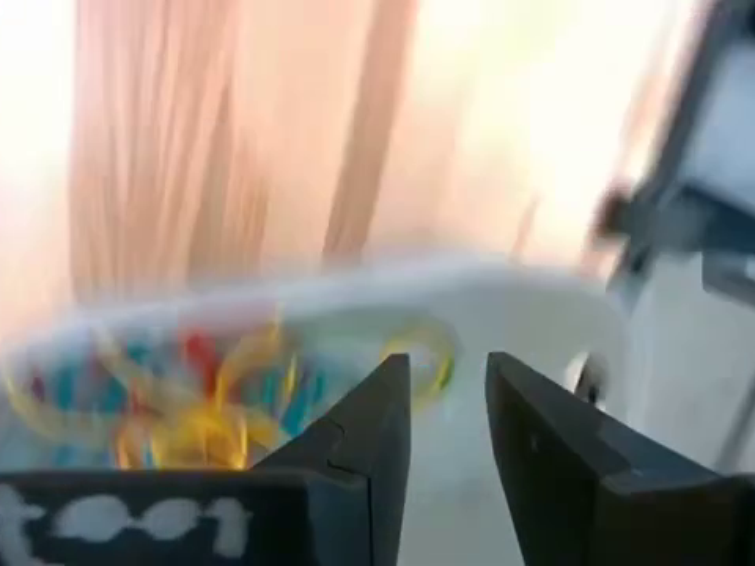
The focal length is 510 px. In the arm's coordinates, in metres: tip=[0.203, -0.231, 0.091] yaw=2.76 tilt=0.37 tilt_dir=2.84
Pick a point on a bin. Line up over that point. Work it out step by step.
Bin: at (532, 299)
Where the gripper would land: (340, 260)
Offset right in the picture: about 0.088 m
Offset up in the picture: about -0.027 m
Picture right, in the arm's axes = (cos(yaw), sin(yaw)) = (cos(2.76), sin(2.76)) = (-0.928, 0.372)
Picture up, in the arm's axes = (-sin(yaw), cos(yaw)) = (-0.372, -0.928)
Move = offset right * picture right + offset up * picture up = 0.088 * (-0.928, 0.372) + (-0.027) * (-0.372, -0.928) = (-0.072, 0.058) m
New position = tip + move = (0.203, -0.231) + (-0.072, 0.058) = (0.131, -0.173) m
Length of the move = sqrt((-0.072)^2 + 0.058^2) = 0.092 m
Lined up already (within 0.02 m)? 0.092 >= 0.02, so no
